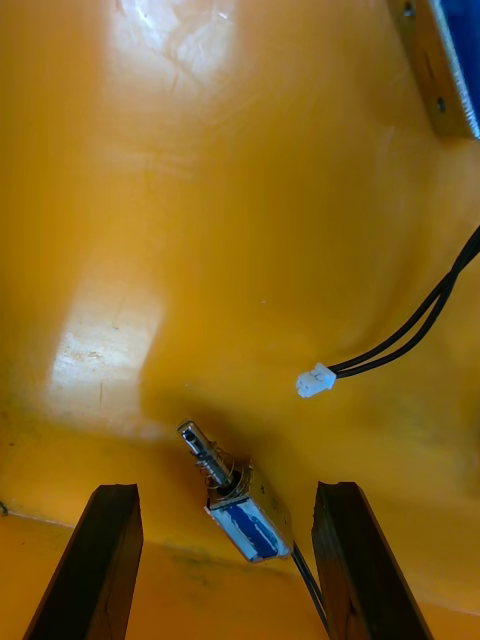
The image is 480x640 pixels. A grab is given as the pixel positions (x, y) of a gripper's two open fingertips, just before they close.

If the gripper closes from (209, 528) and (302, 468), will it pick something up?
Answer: Yes

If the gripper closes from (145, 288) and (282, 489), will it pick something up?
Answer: No

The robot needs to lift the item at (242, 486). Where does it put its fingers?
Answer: [[180, 496], [293, 459]]

